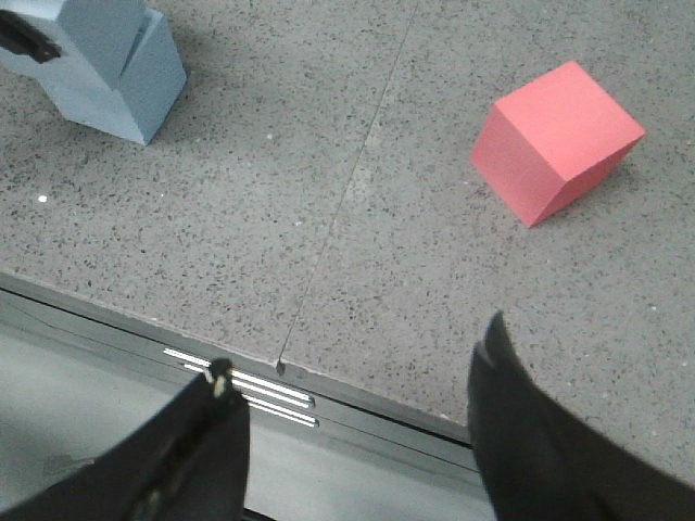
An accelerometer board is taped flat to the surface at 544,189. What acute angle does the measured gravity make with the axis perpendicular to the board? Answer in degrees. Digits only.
89
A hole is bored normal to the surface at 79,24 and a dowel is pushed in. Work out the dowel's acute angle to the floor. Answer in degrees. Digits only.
2
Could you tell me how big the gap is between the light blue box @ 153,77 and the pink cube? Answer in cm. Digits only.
19.7
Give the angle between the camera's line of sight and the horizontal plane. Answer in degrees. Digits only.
68
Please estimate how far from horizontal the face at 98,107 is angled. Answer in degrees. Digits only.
88
